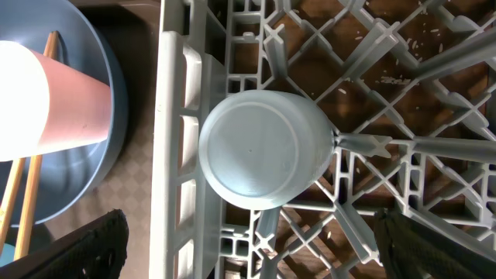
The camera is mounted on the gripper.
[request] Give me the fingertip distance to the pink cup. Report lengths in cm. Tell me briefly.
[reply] Something like 14.8 cm.
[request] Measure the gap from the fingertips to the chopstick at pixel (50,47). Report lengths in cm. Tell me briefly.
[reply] Close to 26.9 cm.
